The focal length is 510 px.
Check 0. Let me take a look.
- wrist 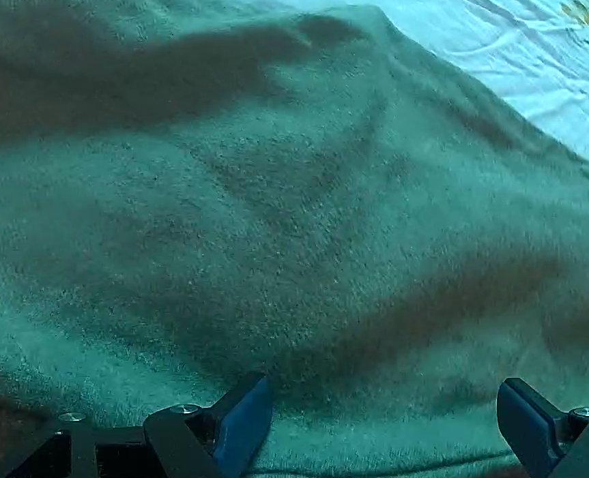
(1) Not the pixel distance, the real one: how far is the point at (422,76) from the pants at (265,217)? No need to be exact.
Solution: Around 137mm, point to point.
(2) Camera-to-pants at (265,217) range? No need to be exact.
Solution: 181mm, roughly.
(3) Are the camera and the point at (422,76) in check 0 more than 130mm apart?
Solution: Yes.
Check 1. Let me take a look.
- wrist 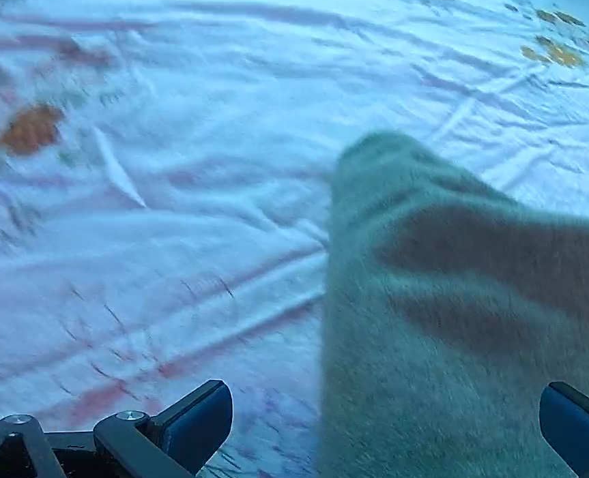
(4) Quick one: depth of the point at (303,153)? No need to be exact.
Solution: Somewhere near 342mm.
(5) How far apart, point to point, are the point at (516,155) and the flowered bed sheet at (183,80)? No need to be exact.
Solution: That's roughly 276mm.
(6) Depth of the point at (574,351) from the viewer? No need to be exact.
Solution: The point at (574,351) sits about 208mm away.
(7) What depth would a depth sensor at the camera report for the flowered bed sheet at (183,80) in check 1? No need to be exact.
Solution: 394mm or so.
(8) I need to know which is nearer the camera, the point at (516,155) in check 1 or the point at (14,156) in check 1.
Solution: The point at (14,156) in check 1 sits closer.
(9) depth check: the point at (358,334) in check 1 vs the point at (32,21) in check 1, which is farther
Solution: The point at (32,21) in check 1.
